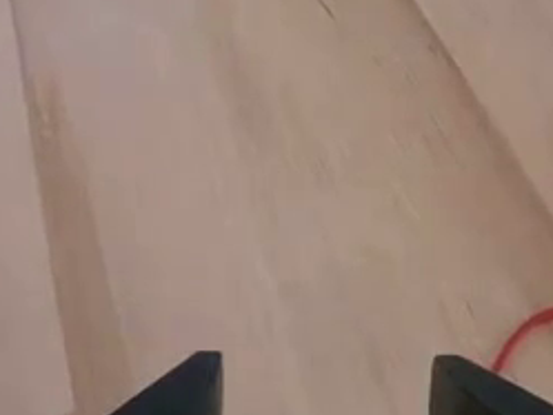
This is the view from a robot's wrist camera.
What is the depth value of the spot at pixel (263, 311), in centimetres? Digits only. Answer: 18.7
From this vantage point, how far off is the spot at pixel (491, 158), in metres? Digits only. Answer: 0.217
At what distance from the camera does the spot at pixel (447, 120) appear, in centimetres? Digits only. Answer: 22.7
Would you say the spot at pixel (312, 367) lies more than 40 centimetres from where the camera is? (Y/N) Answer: N
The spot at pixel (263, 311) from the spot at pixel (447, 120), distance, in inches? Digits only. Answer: 3.5
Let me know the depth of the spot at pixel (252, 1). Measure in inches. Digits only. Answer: 10.4
